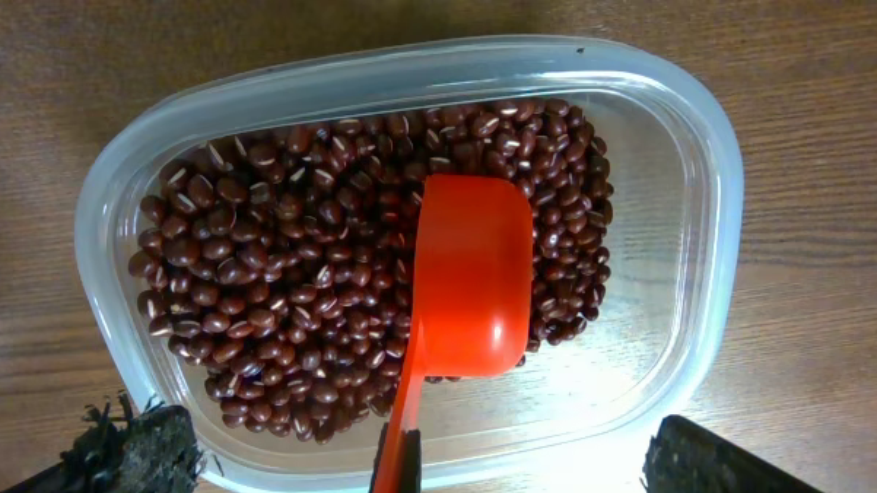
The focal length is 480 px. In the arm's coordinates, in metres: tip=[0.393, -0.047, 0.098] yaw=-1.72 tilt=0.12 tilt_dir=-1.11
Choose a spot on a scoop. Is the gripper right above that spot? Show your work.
Scoop: pixel (470, 314)
Where the gripper would land: (417, 352)
Gap right in the image ≈ 0.013 m
Gap up in the image ≈ 0.011 m
Image right, in the arm's axes = (cos(yaw), sin(yaw)) = (cos(-1.72), sin(-1.72)) = (-0.149, -0.989)
Image up, in the arm's axes = (-sin(yaw), cos(yaw)) = (0.989, -0.149)
Move = gap right · image right + gap up · image up = 0.013 · (-0.149, -0.989) + 0.011 · (0.989, -0.149) = (0.009, -0.014) m
Target = tip + move = (0.393, -0.047) + (0.009, -0.014) = (0.402, -0.061) m
Length of the move = √(0.009² + (-0.014)²) = 0.017 m
Lined up (within 0.02 m)? 0.017 < 0.02, so yes
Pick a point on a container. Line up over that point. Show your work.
Container: pixel (581, 403)
Where the gripper would land: (417, 352)
Gap right in the image ≈ 0.085 m
Gap up in the image ≈ -0.079 m
Image right, in the arm's axes = (cos(yaw), sin(yaw)) = (cos(-1.72), sin(-1.72)) = (-0.149, -0.989)
Image up, in the arm's axes = (-sin(yaw), cos(yaw)) = (0.989, -0.149)
Move = gap right · image right + gap up · image up = 0.085 · (-0.149, -0.989) + (-0.079) · (0.989, -0.149) = (-0.091, -0.072) m
Target = tip + move = (0.393, -0.047) + (-0.091, -0.072) = (0.302, -0.119) m
Length of the move = √((-0.091)² + (-0.072)²) = 0.116 m
Lined up already (within 0.02 m)? 0.116 ≥ 0.02, so no
